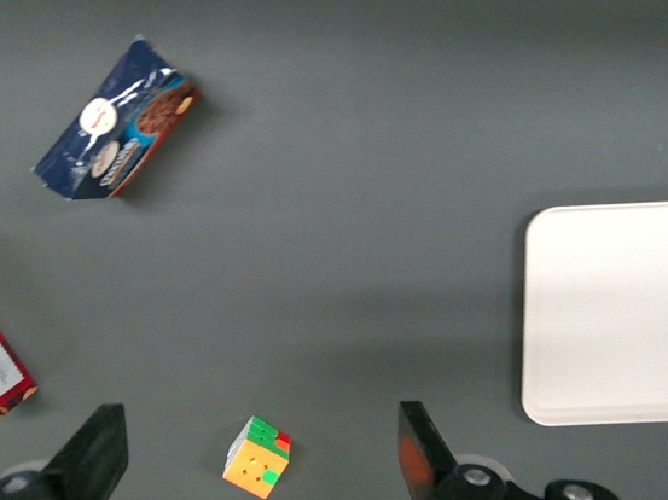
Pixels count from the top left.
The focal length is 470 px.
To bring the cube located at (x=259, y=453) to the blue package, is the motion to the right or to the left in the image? left
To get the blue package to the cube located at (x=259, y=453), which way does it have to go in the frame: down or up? down
